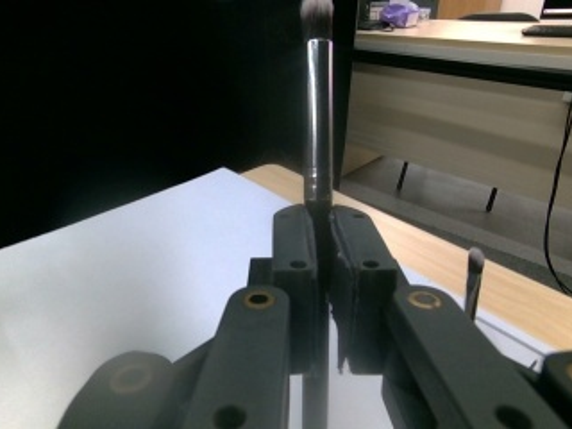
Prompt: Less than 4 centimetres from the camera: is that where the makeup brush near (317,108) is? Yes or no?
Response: no

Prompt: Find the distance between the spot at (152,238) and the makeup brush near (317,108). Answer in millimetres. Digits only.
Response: 431

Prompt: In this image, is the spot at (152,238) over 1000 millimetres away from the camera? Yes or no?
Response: no

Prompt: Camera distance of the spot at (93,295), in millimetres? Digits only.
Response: 403

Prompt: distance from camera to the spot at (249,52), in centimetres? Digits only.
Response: 100.0

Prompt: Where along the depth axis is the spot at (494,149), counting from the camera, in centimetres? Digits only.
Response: 134.5

